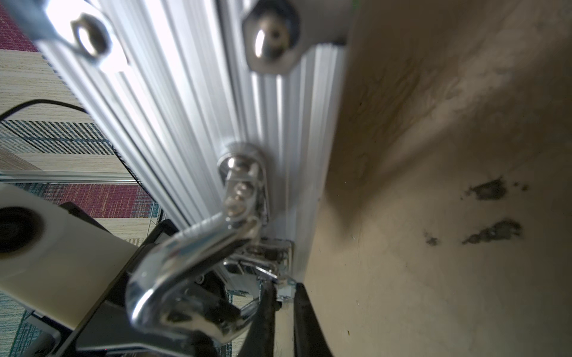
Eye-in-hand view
which nearer point column 424, row 190 vs point column 303, row 57	Point column 303, row 57
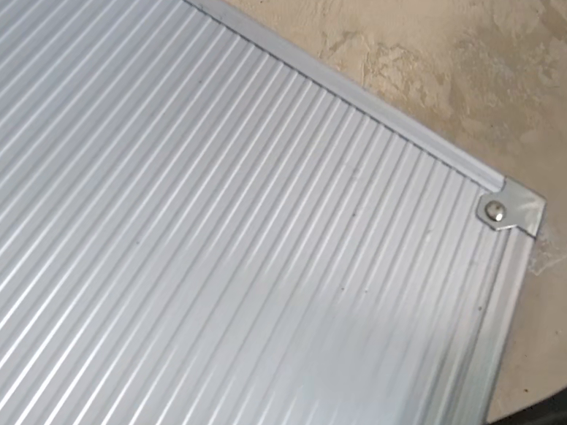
which nearer the ribbed silver case at column 45, row 242 vs point column 112, row 76	The ribbed silver case at column 45, row 242
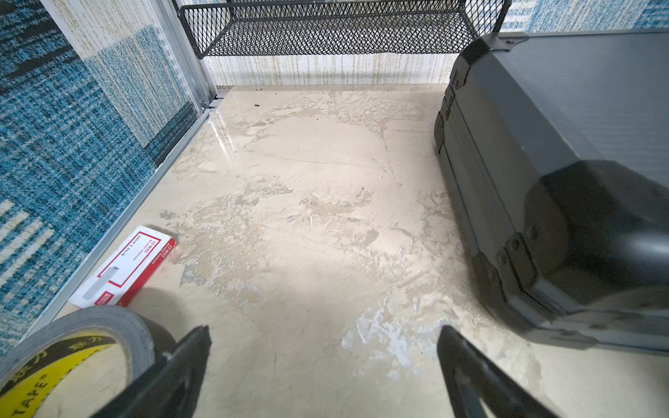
which nearer point column 487, row 389 vs the red-and-white box at column 126, row 267	Point column 487, row 389
